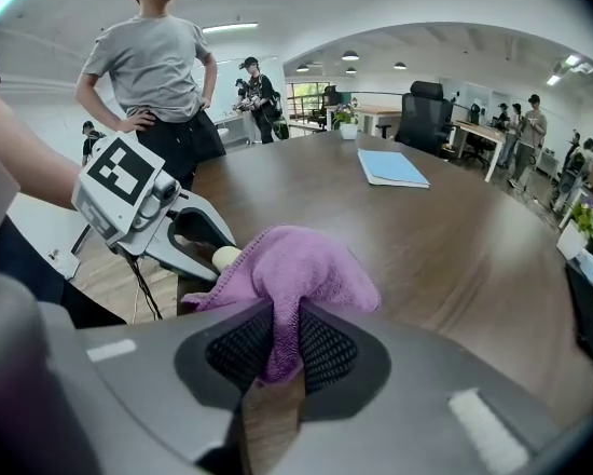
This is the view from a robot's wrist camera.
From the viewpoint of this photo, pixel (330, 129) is 2.285 metres away.
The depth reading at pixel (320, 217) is 0.277 metres.
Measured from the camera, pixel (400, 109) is 1.691 metres away.
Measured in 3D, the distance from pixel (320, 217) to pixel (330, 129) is 2.692 metres.
